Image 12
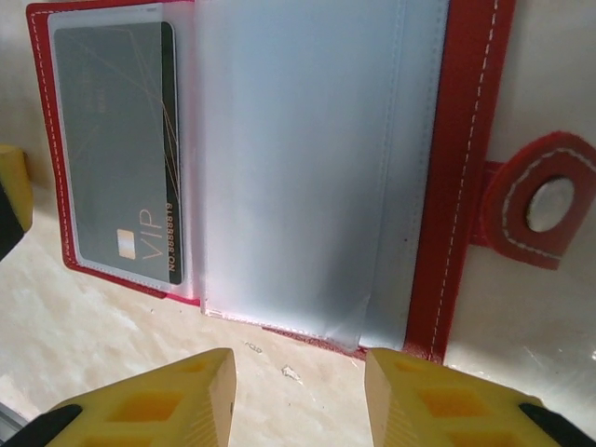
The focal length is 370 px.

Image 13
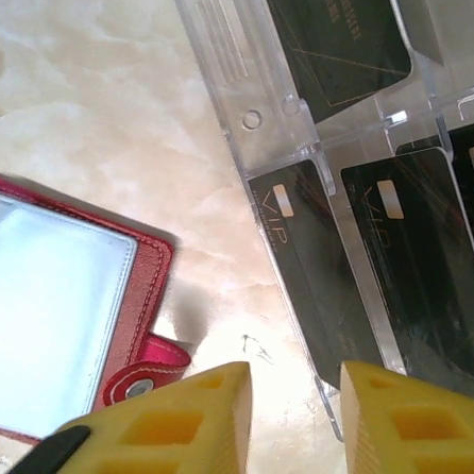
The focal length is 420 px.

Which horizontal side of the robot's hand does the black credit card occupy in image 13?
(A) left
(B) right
B
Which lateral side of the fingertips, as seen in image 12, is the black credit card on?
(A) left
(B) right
A
